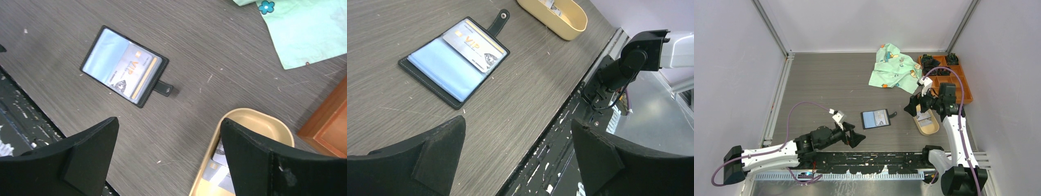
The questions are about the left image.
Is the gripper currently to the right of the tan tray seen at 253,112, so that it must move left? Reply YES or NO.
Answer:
NO
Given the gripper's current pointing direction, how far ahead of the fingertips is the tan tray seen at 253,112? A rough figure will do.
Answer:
3 inches
